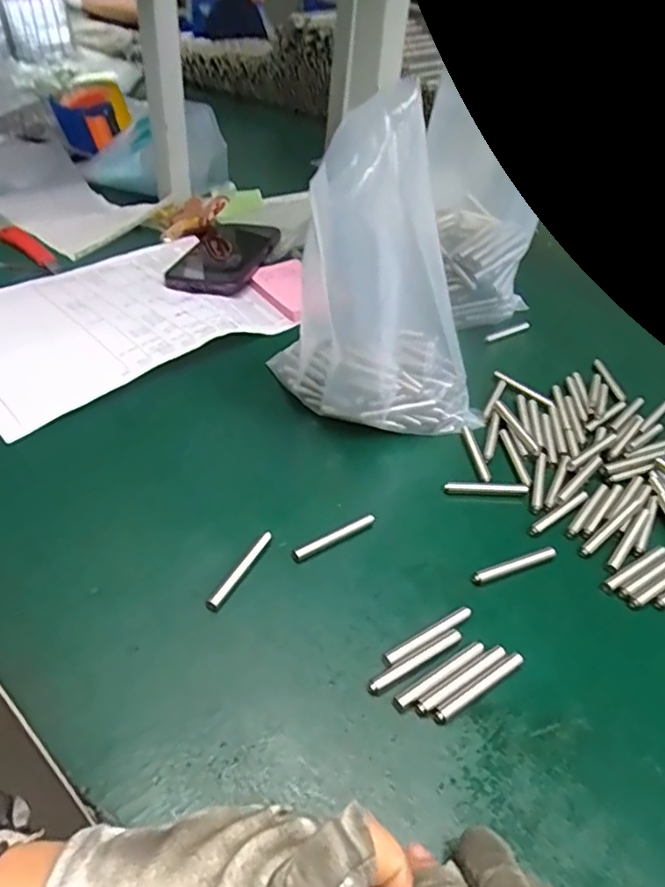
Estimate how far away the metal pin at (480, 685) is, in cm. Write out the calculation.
Endpoints: (435, 721), (521, 655)
True size ≈ 5.5 cm
Apparent size = √((521 - 435)² + (721 - 655)²) = 108 px
Focal length ≈ 580 px
Distance = focal length × true size / apparent size = 580 × 5.5 / 108 = 29.5 cm
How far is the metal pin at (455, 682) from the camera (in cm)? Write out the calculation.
Endpoints: (417, 712), (505, 650)
True size ≈ 5.5 cm
Apparent size = √((505 - 417)² + (712 - 650)²) = 108 px
Distance = focal length × true size / apparent size = 580 × 5.5 / 108 = 29.5 cm
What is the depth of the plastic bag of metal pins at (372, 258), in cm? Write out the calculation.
Endpoints: (378, 92), (439, 436)
True size ≈ 23.6 cm
Apparent size = √((439 - 378)² + (436 - 92)²) = 349 px
Distance = focal length × true size / apparent size = 580 × 23.6 / 349 = 39.2 cm
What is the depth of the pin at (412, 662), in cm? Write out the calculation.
Endpoints: (368, 691), (460, 632)
True size ≈ 5.6 cm
Apparent size = √((460 - 368)² + (691 - 632)²) = 109 px
Distance = focal length × true size / apparent size = 580 × 5.6 / 109 = 29.8 cm
